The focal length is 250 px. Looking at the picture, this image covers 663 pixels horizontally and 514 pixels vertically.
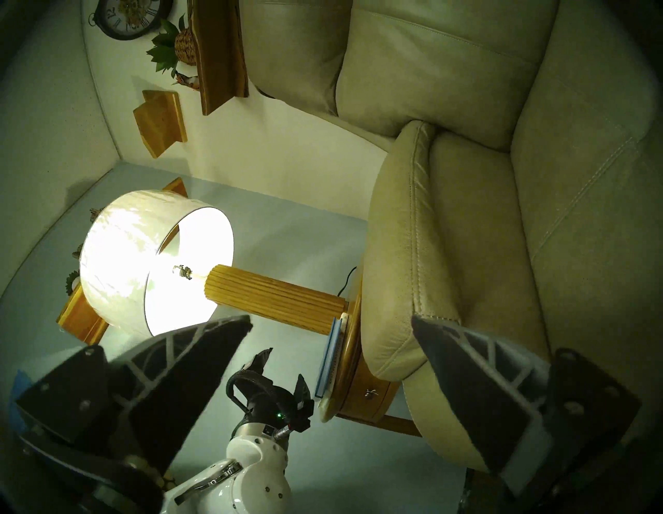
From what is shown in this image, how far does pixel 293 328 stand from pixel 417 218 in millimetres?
926

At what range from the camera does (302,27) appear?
45.1 centimetres

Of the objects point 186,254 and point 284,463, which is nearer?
point 284,463

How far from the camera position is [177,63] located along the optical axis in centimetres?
94.3

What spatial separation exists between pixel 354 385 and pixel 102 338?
1115 millimetres

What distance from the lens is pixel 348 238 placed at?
1427mm

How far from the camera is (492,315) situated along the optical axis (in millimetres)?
212

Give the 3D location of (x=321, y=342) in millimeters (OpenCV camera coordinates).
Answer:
(-29, 382, 1051)

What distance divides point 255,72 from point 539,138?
2.080ft

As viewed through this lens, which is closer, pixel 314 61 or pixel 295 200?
pixel 314 61

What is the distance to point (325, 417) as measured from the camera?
0.545m

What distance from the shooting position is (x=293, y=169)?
1378mm

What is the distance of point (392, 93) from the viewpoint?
1.461ft

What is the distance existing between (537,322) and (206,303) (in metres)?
1.009

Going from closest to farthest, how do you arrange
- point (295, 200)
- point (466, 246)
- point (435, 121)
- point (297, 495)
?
point (466, 246)
point (435, 121)
point (297, 495)
point (295, 200)

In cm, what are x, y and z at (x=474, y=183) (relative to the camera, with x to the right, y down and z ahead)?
(21.4, -10.1, 35.0)

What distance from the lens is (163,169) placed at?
163.8 centimetres

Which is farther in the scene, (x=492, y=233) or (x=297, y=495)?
(x=297, y=495)

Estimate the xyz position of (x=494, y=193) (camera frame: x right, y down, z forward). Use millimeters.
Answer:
(239, -84, 340)

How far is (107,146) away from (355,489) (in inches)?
94.71

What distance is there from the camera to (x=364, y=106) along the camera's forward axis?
1.672 ft

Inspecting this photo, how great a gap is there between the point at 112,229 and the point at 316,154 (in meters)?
0.960

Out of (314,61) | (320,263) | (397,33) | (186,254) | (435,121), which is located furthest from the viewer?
(320,263)
